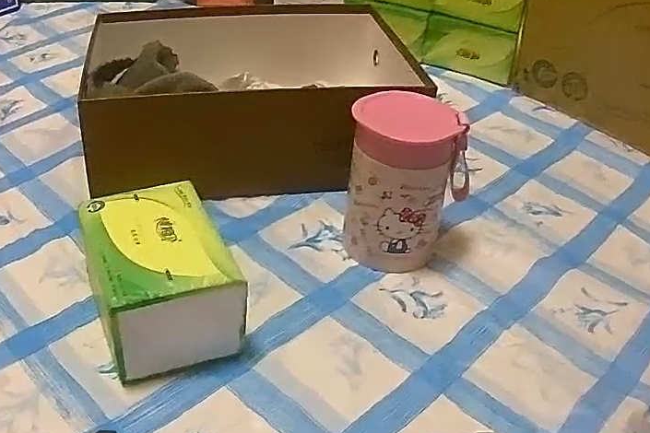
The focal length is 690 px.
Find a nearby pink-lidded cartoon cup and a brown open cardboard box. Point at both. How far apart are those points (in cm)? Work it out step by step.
Nearby pink-lidded cartoon cup: pixel (402, 181), depth: about 55.4 cm
Brown open cardboard box: pixel (251, 98), depth: about 60.9 cm
Difference across the image: about 15.2 cm
Depth difference = 60.9 - 55.4 = 5.5 cm
Straight-line distance = sqrt(difference across the image^2 + depth difference^2) = sqrt(15.2^2 + 5.5^2) = 16.2 cm
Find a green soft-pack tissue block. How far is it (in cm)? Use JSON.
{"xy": [162, 275], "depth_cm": 47.0}
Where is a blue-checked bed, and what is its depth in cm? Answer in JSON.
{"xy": [546, 282], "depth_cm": 60.8}
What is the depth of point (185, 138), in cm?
62.8
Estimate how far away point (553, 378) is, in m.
0.520
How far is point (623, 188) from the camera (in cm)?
73.8
